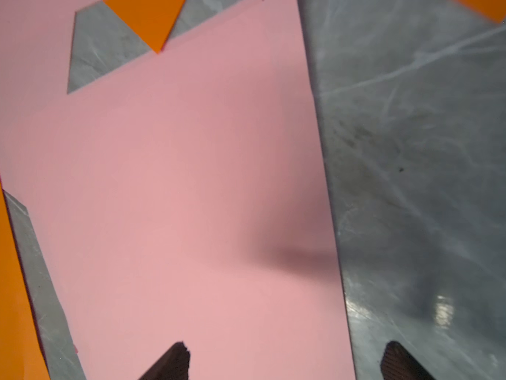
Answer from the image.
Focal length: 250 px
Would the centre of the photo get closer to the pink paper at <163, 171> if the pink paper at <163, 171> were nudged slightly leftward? no
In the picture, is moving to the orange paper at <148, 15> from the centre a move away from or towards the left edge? towards
